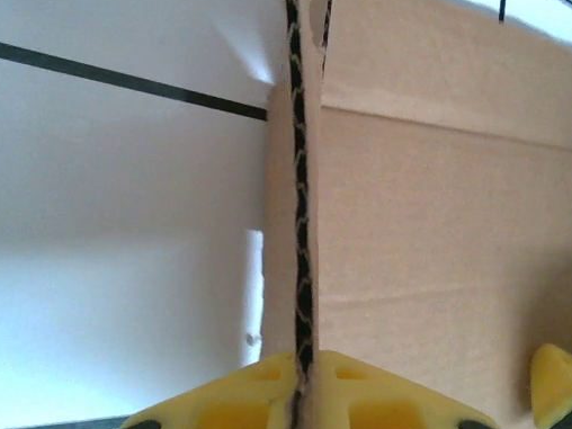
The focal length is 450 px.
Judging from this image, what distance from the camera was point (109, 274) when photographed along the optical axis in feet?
0.425

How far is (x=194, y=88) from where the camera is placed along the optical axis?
13.8cm

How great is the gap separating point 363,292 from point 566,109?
0.163 meters

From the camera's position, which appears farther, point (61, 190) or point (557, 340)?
point (557, 340)

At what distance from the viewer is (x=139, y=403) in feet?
0.445

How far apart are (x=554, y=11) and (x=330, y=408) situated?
24.8cm

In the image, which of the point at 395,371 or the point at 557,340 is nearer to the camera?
the point at 395,371

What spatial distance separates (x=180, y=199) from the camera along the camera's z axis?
138 millimetres

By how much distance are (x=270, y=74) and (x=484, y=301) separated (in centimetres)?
14.7

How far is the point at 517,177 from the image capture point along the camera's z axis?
21.8 centimetres

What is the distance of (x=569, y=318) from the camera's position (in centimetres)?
24.8

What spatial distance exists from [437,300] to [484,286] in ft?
0.106

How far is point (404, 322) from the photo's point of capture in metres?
0.186

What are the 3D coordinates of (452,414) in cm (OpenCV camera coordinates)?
(2.5, 3.0, 6.5)

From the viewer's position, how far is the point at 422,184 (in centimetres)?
18.7

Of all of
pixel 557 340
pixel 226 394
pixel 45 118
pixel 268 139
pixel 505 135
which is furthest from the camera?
pixel 557 340

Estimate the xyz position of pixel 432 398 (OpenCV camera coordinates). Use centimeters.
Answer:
(2.3, 2.9, 7.0)

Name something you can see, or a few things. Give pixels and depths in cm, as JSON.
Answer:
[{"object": "paper box", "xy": [447, 220], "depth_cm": 19.6}]
